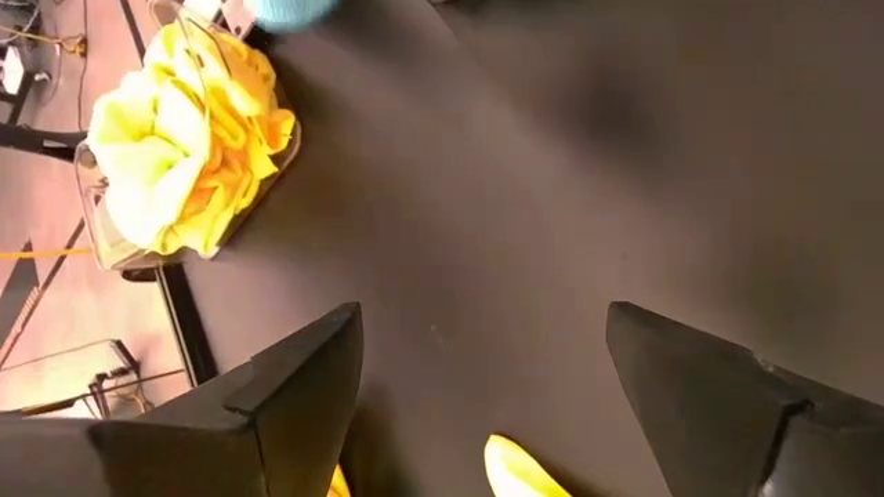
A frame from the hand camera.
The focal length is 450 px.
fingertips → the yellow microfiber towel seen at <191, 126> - 40.1 centimetres
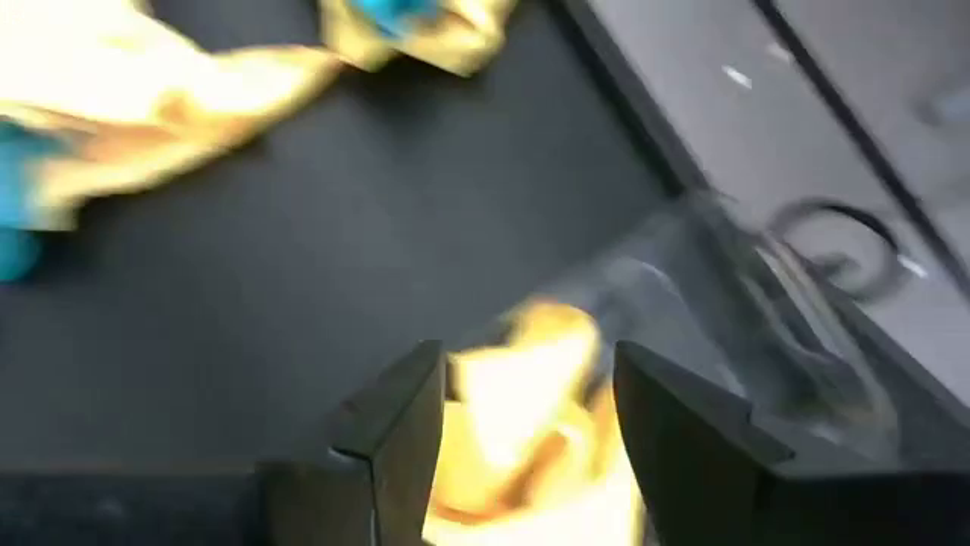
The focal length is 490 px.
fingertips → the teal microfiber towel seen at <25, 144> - 38.1 centimetres
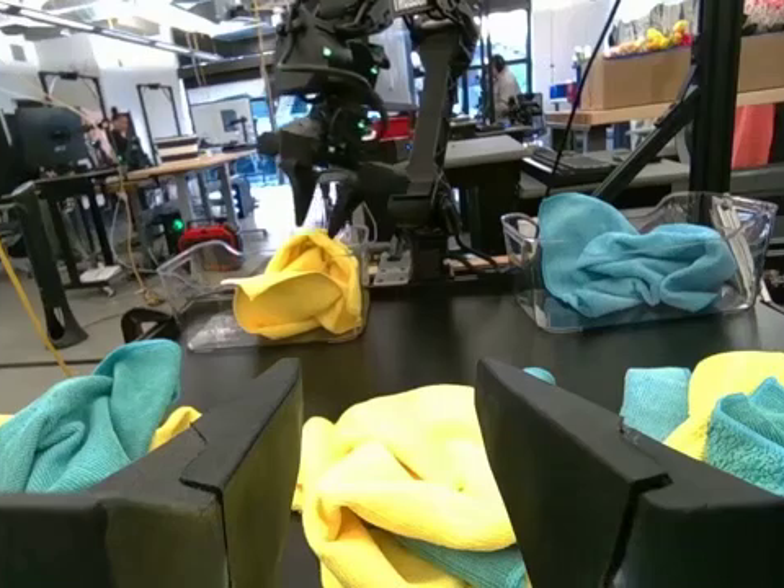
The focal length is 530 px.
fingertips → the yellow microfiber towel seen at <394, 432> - 21.5 centimetres
